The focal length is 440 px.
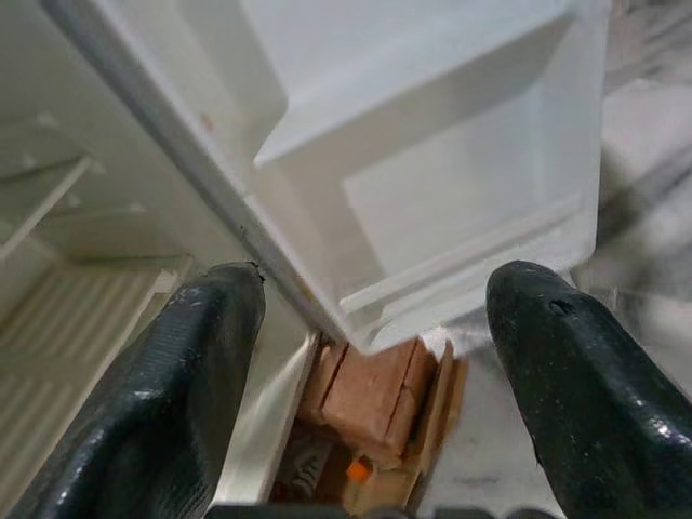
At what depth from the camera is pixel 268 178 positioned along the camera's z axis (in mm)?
424

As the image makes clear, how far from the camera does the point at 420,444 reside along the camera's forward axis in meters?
0.785

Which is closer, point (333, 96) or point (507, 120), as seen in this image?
point (333, 96)

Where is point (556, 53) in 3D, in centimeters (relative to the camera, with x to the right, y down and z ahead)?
(20.1, -19.8, 42.9)

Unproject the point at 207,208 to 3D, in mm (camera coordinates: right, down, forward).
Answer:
(-169, -58, 522)

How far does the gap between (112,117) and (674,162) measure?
1157 millimetres

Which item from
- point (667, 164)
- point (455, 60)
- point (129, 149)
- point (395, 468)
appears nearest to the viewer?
point (455, 60)

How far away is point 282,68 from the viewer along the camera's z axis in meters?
0.403

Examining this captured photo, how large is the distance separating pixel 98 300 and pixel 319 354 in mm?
356

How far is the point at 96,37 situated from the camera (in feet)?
1.199

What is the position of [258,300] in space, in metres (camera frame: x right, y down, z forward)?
(-0.021, 0.010, 0.099)

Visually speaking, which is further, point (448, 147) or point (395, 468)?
point (395, 468)

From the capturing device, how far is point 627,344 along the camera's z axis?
6.5 centimetres

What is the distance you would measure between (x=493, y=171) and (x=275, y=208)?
287 mm

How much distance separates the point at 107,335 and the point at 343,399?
364 millimetres

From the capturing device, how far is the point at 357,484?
32.19 inches

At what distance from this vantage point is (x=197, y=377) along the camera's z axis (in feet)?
0.206

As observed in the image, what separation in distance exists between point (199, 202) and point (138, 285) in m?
0.147

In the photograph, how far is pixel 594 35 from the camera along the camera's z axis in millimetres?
386

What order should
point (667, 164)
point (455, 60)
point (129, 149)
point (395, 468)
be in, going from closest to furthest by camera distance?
point (455, 60) < point (129, 149) < point (395, 468) < point (667, 164)

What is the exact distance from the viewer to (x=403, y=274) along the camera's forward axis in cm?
60.6

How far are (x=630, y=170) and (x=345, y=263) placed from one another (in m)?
0.856
